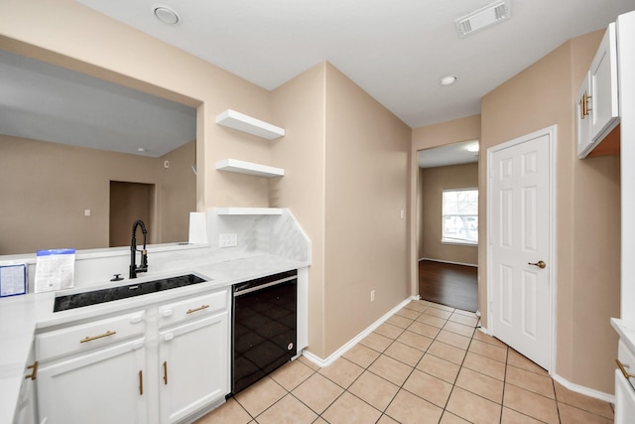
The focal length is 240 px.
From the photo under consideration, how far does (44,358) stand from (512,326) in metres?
3.46

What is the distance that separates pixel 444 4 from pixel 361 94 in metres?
1.13

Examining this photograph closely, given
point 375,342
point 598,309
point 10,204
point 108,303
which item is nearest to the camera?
point 108,303

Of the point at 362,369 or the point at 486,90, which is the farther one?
the point at 486,90

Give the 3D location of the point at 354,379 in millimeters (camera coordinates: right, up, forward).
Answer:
(307, -1381, 1942)

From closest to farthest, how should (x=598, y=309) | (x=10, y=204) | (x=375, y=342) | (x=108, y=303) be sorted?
(x=108, y=303)
(x=598, y=309)
(x=375, y=342)
(x=10, y=204)

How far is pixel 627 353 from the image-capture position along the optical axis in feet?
3.05

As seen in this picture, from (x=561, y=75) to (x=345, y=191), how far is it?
1971 millimetres

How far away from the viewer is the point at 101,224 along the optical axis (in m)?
4.89

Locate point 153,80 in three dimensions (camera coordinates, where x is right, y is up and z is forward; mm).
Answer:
(-1274, 1016, 1829)

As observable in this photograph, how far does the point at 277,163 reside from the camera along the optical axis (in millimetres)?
2547

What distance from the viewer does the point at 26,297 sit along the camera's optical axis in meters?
1.32

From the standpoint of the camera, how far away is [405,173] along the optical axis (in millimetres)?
3582

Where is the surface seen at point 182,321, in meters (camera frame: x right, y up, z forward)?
(-0.83, -0.67, 1.44)

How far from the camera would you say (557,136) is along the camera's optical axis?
195 cm

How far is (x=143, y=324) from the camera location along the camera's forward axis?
4.28 ft

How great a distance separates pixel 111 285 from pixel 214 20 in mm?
1957

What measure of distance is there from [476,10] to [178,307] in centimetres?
272

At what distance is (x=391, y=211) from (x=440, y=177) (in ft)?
14.3

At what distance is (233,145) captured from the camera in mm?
2299

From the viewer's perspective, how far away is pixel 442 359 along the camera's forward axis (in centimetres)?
221

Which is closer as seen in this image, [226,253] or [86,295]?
[86,295]

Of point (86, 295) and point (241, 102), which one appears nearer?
point (86, 295)
